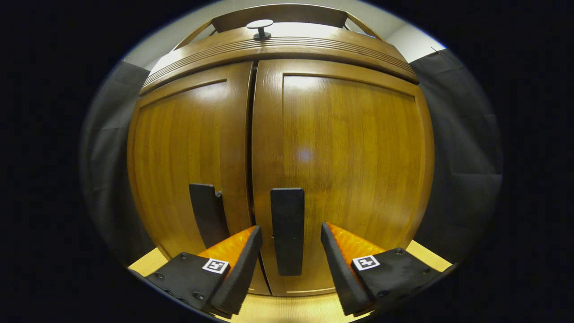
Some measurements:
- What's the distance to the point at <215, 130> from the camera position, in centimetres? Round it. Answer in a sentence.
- The camera is separated from the point at <215, 130> by 19 cm.
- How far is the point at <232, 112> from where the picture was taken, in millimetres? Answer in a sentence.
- The point at <232, 112> sits 188 mm from the camera.
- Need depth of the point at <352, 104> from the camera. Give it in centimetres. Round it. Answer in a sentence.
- The range from the camera to the point at <352, 104> is 18 cm.
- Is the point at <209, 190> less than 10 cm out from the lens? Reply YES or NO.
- NO
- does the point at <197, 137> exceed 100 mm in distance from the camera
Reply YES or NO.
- YES
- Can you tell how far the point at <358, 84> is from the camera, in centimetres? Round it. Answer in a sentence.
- The point at <358, 84> lies at roughly 18 cm from the camera.
